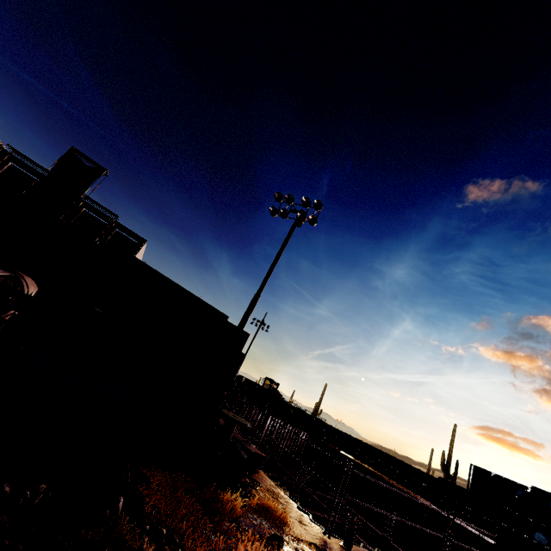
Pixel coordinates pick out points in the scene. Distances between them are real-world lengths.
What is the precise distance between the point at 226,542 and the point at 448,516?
6.97 meters

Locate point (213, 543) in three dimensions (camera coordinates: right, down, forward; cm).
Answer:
(-73, 320, 328)

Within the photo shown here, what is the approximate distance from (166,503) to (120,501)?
914 mm

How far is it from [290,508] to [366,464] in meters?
34.1

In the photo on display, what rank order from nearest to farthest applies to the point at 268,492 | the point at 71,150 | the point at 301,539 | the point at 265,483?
the point at 301,539
the point at 268,492
the point at 265,483
the point at 71,150

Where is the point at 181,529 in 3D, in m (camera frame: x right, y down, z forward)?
(-1.12, 3.02, 3.28)

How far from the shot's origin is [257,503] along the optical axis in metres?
4.98

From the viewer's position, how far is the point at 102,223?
36906 mm

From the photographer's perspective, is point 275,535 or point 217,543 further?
point 275,535

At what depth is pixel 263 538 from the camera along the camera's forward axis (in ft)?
13.1

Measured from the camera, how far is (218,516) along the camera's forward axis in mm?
3945

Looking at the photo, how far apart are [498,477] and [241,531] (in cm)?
3644

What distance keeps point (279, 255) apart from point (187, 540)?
1216cm

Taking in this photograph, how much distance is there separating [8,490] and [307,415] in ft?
132

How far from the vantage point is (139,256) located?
38.5 meters

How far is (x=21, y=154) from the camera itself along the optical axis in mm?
29219

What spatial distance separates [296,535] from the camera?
192 inches

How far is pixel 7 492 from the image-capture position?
2564 millimetres

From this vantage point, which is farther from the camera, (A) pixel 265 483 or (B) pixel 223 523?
(A) pixel 265 483

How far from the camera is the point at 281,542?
3.95 meters

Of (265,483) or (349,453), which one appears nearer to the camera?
(265,483)

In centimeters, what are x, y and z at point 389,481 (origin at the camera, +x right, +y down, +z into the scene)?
(1155, 2089, 2791)

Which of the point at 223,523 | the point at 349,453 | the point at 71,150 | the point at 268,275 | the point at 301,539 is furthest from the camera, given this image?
the point at 349,453
